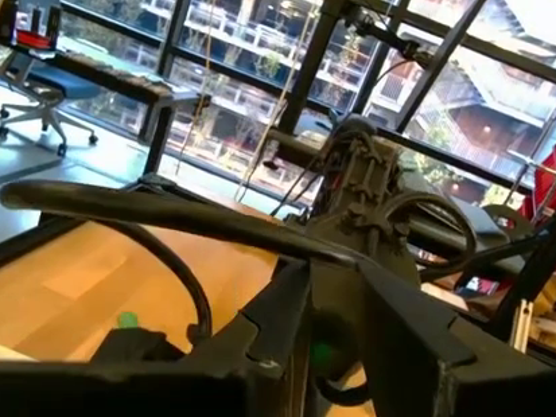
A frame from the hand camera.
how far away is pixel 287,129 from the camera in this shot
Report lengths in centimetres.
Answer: 122 centimetres.
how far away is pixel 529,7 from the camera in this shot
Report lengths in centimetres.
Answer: 298 centimetres.
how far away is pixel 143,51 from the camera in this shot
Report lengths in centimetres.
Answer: 344 centimetres.
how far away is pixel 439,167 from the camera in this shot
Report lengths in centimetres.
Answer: 342 centimetres.
